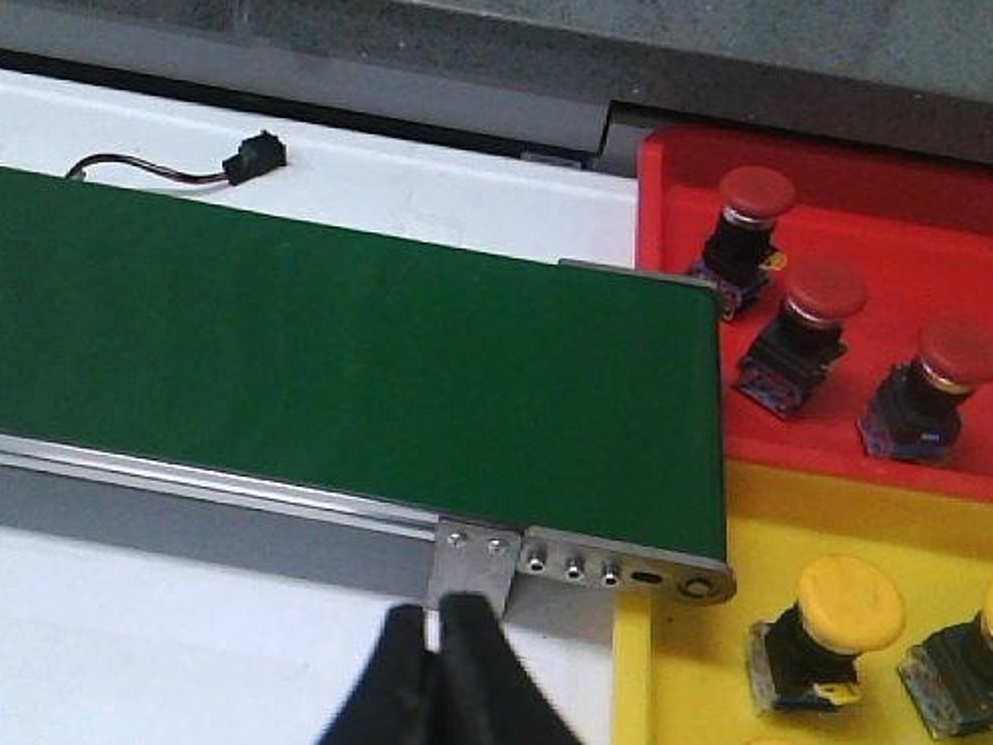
Which edge of the photo, right or left, is the red tray at (943, 239) farther from? left
Suppose you stand behind the camera facing the same way. Which shoulder, right or left, is the red button at (757, 191) closer to? right
Seen through the front of a slide of this image, which side holds the red tray at (943, 239), left or right? right
